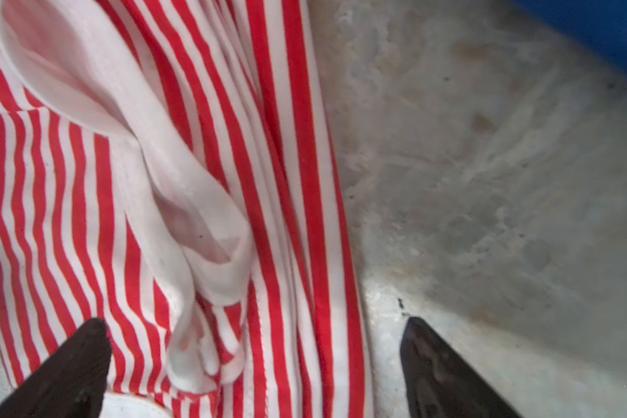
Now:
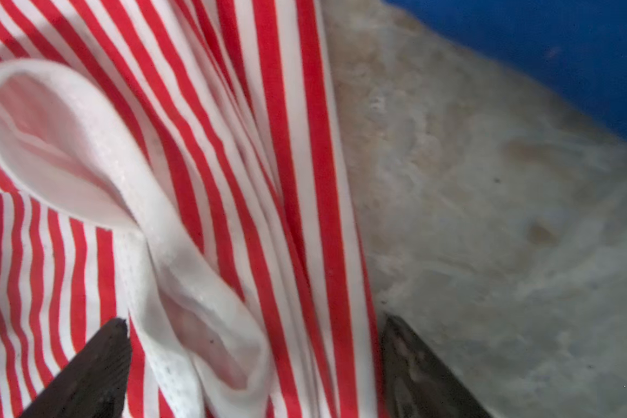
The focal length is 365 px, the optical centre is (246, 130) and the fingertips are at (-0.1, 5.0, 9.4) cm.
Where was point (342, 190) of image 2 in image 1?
[314, 91]
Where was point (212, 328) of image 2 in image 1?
[201, 221]
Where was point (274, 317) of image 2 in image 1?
[255, 206]
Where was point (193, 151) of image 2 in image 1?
[182, 60]
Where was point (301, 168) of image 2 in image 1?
[280, 76]
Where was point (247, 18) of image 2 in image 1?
out of view
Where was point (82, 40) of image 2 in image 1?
out of view
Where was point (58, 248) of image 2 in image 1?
[58, 163]
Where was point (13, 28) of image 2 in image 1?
out of view
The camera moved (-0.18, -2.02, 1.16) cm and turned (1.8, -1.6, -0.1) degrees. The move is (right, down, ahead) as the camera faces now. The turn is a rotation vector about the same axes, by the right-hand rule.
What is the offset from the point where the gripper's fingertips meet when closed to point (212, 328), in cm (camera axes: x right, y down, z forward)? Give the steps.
Match in image 1: (201, 221)
Lens distortion: small
Corrected for the turn = (201, 221) rotated by (-1.8, 1.6, 0.1) degrees = (211, 233)
Disparity in y = 233 − 328 = -95 px
Pixels from centre = 233 − 130 = 103 px
Depth = (focal length × move down − pixels from centre × move ahead) ÷ disparity = (365 × (-2.02) − 103 × 1.16) ÷ (-95) = (-737.3 − 119.48) ÷ (-95) = -856.78 ÷ (-95) = 9.0 cm
Right of the camera ≈ -0.8 cm
Down from the camera ≈ 4.5 cm
From the fingertips = (right, down, depth) − fingertips = (-0.8, 4.5, 9.0) − (-0.1, 5.0, 9.4) = (-0.7, -0.5, -0.4) cm
Between the fingers? yes
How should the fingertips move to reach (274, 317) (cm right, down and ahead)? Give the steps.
Match in image 1: (255, 206)
Lens distortion: small
Corrected for the turn = (255, 206) rotated by (-1.8, 1.6, 0.1) degrees = (265, 218)
Disparity in y = 218 − 317 = -99 px
Pixels from centre = 218 − 130 = 88 px
Depth = (focal length × move down − pixels from centre × move ahead) ÷ disparity = (365 × (-2.02) − 88 × 1.16) ÷ (-99) = (-737.3 − 102.08) ÷ (-99) = -839.38 ÷ (-99) = 8.5 cm
Right of the camera ≈ 0.7 cm
Down from the camera ≈ 4.0 cm
From the fingertips = (right, down, depth) − fingertips = (0.7, 4.0, 8.5) − (-0.1, 5.0, 9.4) = (0.8, -1.0, -0.9) cm
Between the fingers? maybe
